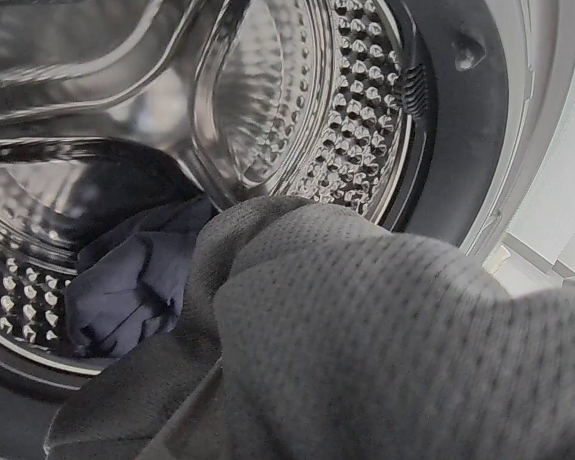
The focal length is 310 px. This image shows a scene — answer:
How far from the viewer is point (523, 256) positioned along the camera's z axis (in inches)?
76.61

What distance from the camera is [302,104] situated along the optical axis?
0.423 meters

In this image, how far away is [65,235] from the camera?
0.351 meters

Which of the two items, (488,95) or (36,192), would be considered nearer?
(488,95)

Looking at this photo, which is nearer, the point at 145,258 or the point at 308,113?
the point at 145,258

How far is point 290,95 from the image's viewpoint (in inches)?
16.04

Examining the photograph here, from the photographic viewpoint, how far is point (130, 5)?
22.5 cm

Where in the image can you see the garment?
(421, 394)

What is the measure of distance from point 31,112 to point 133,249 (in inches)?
6.85

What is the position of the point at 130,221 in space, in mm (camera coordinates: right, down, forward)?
(-193, -6, 357)

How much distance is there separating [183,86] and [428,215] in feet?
0.878

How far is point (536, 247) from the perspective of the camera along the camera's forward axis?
73.29 inches

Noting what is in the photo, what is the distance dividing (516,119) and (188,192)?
0.359 metres

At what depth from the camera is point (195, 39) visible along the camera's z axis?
271 millimetres

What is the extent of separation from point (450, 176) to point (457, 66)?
86mm

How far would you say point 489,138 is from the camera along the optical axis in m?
0.141

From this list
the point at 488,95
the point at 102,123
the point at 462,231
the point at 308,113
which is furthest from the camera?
the point at 308,113

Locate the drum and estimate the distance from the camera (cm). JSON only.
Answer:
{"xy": [156, 84], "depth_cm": 27.6}

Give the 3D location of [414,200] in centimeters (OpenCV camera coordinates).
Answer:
(10.0, -2.2, 23.4)
